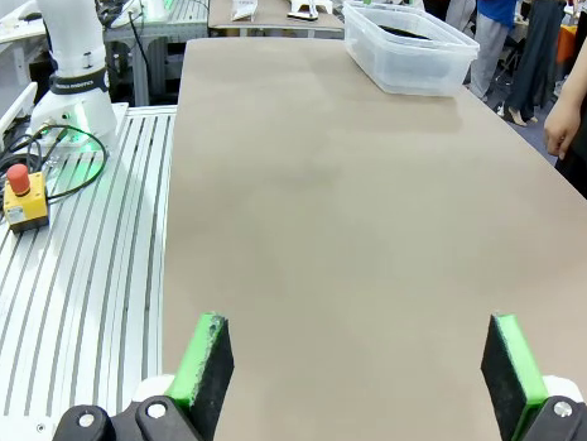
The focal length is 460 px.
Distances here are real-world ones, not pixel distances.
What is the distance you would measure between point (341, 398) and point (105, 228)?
1.721 ft

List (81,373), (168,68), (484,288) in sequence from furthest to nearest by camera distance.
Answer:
(168,68) > (81,373) > (484,288)

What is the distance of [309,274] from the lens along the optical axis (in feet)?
1.449

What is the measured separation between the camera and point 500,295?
0.432m

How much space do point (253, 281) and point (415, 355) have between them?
0.547 ft

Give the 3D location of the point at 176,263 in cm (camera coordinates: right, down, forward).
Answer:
(-11.8, 4.2, 44.5)

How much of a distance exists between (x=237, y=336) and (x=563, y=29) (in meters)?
3.838

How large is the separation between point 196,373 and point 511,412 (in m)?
0.082

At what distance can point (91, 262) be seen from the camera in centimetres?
64.1

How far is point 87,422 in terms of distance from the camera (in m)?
0.086

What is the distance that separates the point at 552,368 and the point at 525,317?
6.4cm

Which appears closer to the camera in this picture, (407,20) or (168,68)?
(407,20)

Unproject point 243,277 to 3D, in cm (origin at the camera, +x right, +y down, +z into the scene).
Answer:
(-4.9, 5.4, 43.5)

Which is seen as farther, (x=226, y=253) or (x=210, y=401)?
(x=226, y=253)

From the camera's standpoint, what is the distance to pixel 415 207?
543 millimetres

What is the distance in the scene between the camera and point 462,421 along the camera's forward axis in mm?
318

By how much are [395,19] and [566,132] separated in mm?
488

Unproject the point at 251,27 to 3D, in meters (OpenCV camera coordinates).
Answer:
(-0.193, -0.841, 1.866)

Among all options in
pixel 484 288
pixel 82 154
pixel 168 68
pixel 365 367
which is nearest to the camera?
pixel 365 367

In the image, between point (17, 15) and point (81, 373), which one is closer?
point (81, 373)

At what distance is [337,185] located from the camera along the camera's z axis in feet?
1.878

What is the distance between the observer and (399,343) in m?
0.380

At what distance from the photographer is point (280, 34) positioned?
1.935 meters
